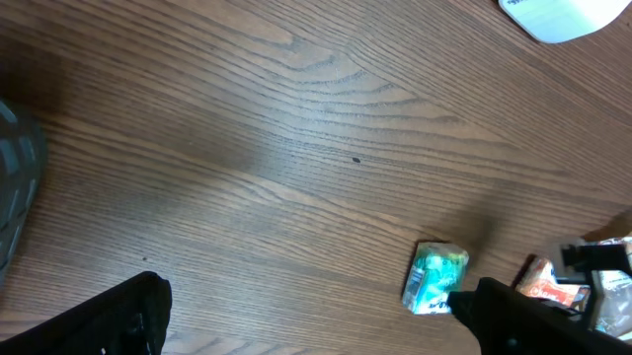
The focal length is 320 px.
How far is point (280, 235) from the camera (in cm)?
29.9
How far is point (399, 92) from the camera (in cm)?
30.0
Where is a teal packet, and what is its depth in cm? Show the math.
Position in the image: (439, 261)
Edge pixels: (424, 313), (446, 244)
Span in pixels = sqrt((446 - 424)^2 + (313 - 244)^2) = 72 px
Physical span ≈ 7.7 cm
Depth = focal length * physical span / span in pixels = 320 * 7.7 / 72 = 34.2 cm
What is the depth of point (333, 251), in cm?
31.9
